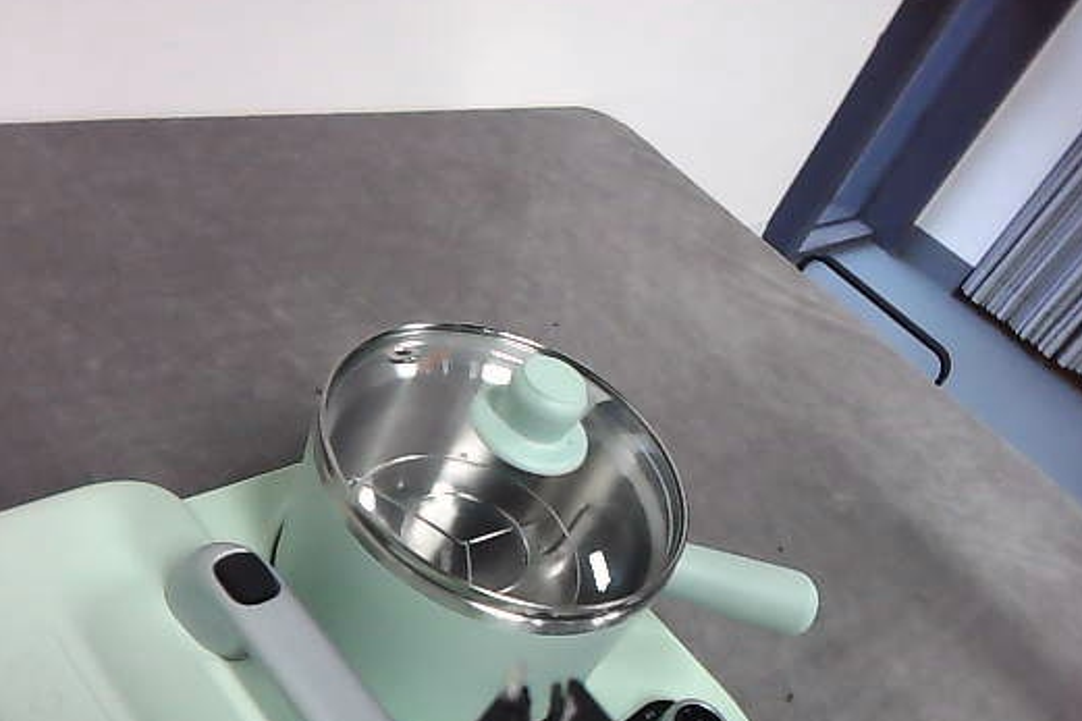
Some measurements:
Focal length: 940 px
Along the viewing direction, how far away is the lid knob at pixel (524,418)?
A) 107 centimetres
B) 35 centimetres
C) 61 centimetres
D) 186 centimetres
B
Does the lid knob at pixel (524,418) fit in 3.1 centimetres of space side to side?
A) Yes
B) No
B
